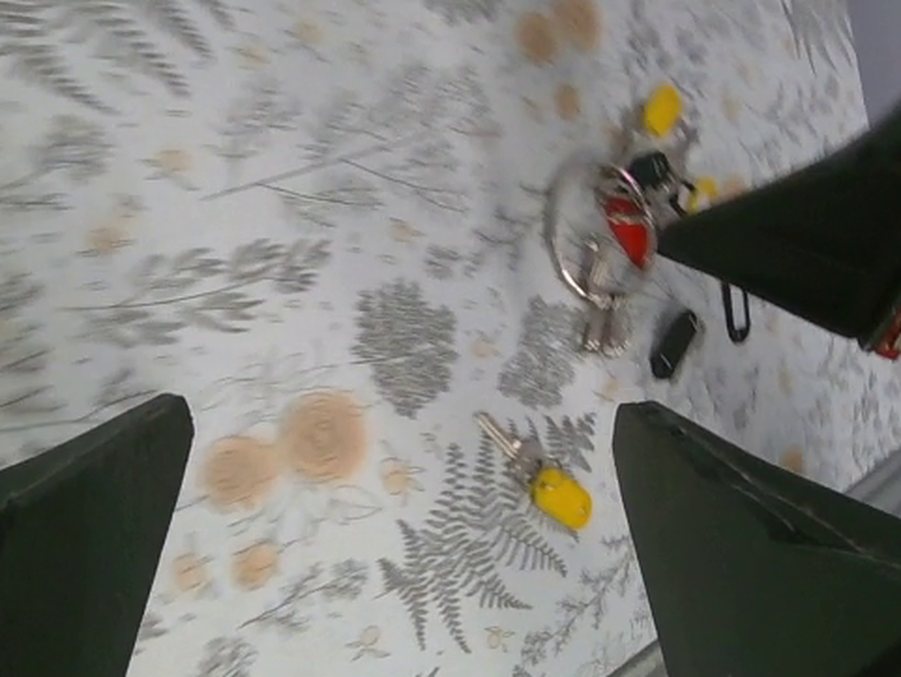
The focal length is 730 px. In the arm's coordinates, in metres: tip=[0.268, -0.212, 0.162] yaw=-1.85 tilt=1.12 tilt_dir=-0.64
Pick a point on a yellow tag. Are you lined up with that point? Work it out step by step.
Yellow tag: pixel (664, 109)
Spot straight below the gripper: (161, 415)
Offset right in the picture ≈ 0.301 m
Offset up in the picture ≈ 0.194 m
Picture right, in the arm's axes = (cos(yaw), sin(yaw)) = (cos(-1.85), sin(-1.85)) = (-0.276, -0.961)
Picture up, in the arm's axes = (-sin(yaw), cos(yaw)) = (0.961, -0.276)
Move = offset right × picture right + offset up × picture up = 0.301 × (-0.276, -0.961) + 0.194 × (0.961, -0.276) = (0.103, -0.343) m
Target = tip + move = (0.268, -0.212) + (0.103, -0.343) = (0.371, -0.555) m
Distance to move = √(0.103² + (-0.343)²) = 0.358 m
Lined up (within 0.02 m)? 0.358 ≥ 0.02, so no
